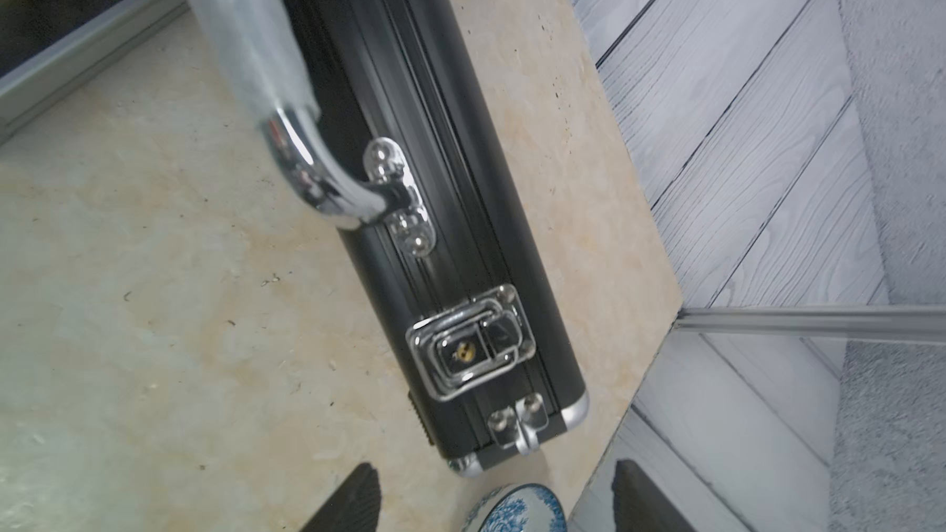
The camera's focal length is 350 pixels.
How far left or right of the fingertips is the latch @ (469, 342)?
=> The lateral shift required before the jaws line up with the latch @ (469, 342) is 1.1 centimeters left.
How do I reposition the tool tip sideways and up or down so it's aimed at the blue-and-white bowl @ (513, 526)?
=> For a straight-on approach to the blue-and-white bowl @ (513, 526), shift the end effector 1.1 centimeters right and 23.7 centimeters down.
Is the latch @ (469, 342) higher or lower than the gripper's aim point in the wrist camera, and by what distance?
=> In the tool frame, the up-or-down offset from the tool line to the latch @ (469, 342) is 1.2 centimeters up.
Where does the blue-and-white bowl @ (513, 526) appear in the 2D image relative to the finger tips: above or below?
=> The blue-and-white bowl @ (513, 526) appears below the finger tips in the 2D image.
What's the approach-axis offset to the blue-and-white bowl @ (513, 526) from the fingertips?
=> Along where the gripper points, the separation between its tips and the blue-and-white bowl @ (513, 526) is 11.9 centimeters.
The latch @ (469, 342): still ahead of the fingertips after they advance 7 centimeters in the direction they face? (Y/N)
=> N.
